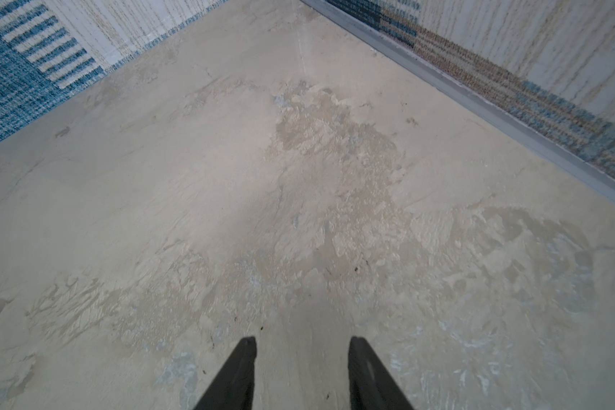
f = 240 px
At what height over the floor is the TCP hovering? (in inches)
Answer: 3.1 inches
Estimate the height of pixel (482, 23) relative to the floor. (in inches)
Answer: 0.6 inches
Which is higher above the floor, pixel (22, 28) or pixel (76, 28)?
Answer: pixel (22, 28)
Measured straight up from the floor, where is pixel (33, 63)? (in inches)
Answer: 1.6 inches
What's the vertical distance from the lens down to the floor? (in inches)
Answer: 7.2 inches
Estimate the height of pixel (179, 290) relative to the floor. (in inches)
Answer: 0.0 inches
